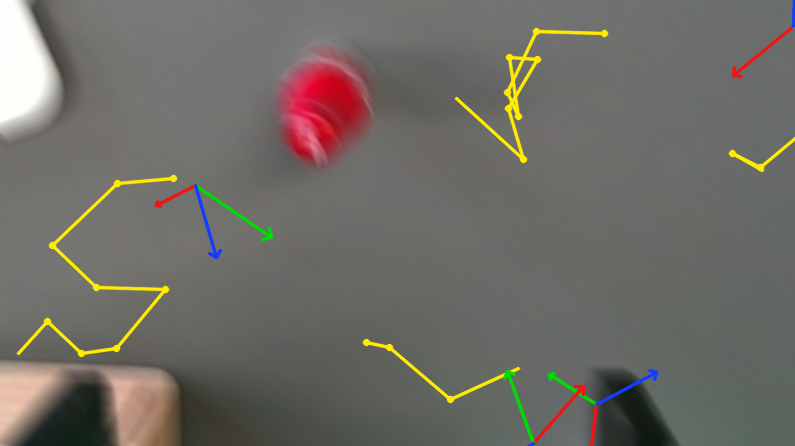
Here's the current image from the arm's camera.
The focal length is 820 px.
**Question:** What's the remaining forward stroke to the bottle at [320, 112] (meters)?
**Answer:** 0.313 meters

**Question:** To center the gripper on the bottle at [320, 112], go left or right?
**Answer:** left

